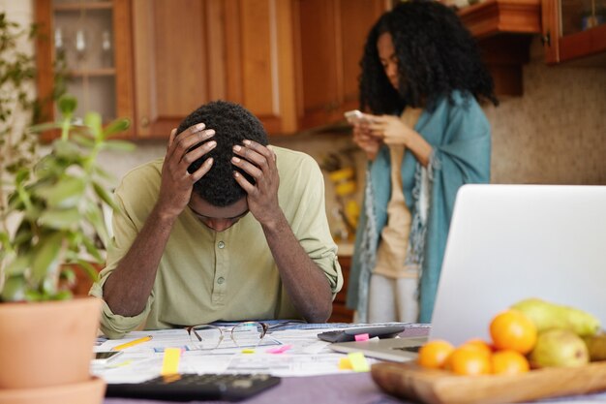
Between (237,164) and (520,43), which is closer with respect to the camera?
(237,164)

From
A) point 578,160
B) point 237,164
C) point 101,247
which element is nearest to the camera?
point 237,164

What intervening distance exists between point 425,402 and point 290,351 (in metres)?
0.41

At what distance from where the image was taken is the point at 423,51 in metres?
2.67

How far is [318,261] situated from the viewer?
1823mm

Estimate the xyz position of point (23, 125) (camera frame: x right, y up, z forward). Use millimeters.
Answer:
(-1354, 371, 4117)

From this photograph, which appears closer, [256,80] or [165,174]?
[165,174]

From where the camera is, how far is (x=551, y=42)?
2.33 metres

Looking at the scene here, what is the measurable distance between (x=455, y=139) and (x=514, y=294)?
160 centimetres

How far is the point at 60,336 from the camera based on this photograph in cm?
82

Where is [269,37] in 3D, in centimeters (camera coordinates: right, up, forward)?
(-16, 79, 410)

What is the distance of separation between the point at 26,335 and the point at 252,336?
638 mm

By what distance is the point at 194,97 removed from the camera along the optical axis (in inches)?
162

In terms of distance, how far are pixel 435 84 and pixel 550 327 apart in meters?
1.76

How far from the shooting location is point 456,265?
1021 millimetres

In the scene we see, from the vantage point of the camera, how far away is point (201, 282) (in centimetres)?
177

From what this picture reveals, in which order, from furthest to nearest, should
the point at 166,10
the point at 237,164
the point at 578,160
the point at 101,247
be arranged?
1. the point at 166,10
2. the point at 101,247
3. the point at 578,160
4. the point at 237,164

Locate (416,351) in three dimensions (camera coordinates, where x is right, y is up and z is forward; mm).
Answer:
(160, -209, 1192)

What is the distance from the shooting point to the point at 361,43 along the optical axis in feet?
11.3

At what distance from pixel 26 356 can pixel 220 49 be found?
3.45 metres

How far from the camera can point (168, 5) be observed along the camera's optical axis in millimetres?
4086

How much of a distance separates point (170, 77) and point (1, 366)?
134 inches

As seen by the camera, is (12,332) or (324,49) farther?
(324,49)
